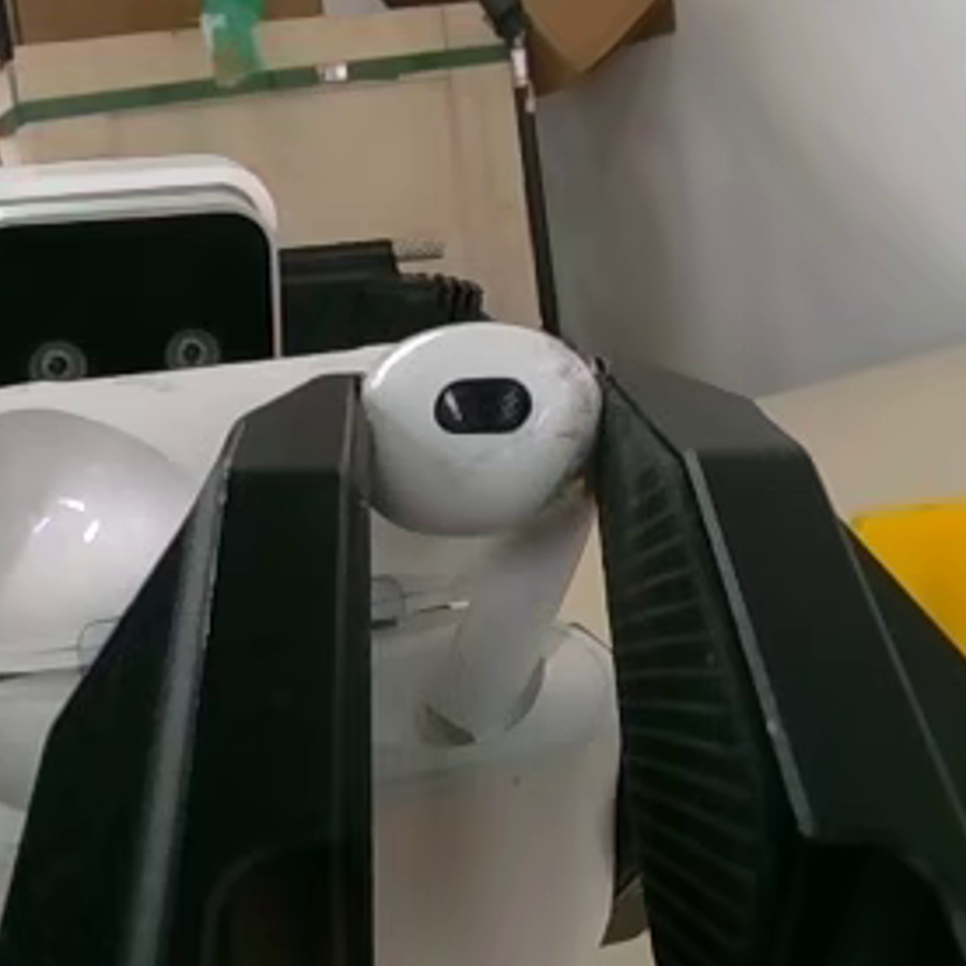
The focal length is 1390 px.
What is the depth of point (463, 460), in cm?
9.4
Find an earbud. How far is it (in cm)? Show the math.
Location: (477, 411)
Opposite edges: (483, 323), (483, 533)
Apparent span = 533 - 323 = 210 px
Actual span ~ 1.5 cm
Depth = focal length * actual span / apparent span = 1390 * 1.5 / 210 = 9.9 cm
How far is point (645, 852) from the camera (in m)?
0.07
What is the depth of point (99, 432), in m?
0.17
